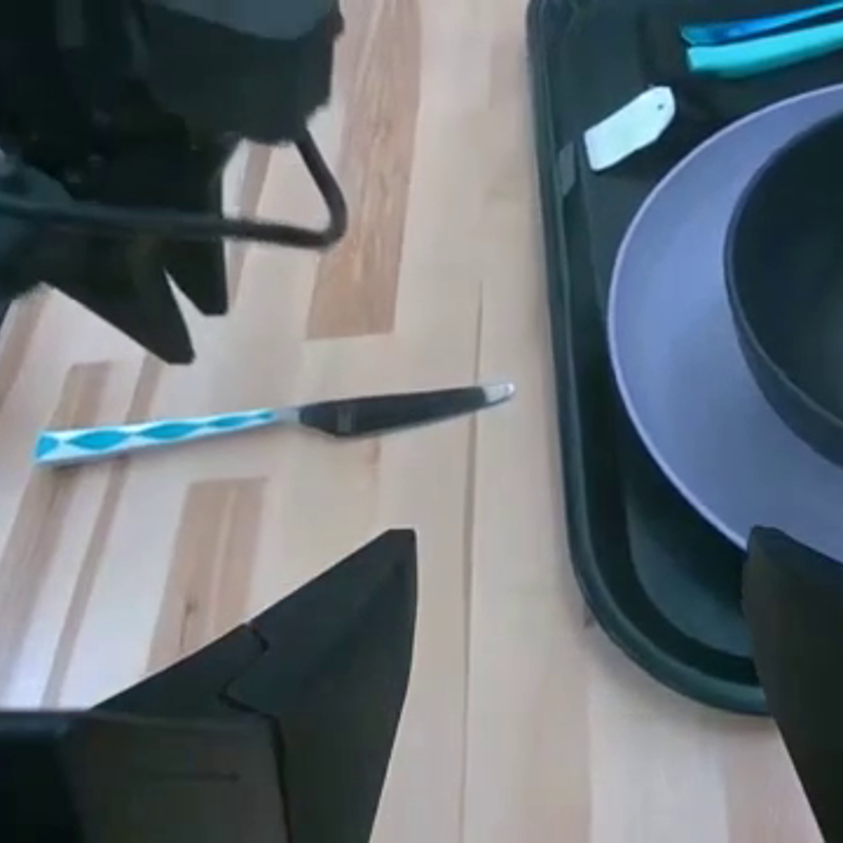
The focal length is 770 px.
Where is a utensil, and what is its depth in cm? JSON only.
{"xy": [350, 417], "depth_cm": 34.8}
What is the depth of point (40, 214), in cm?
19.3
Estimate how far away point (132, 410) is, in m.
0.374
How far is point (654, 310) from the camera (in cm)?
32.6
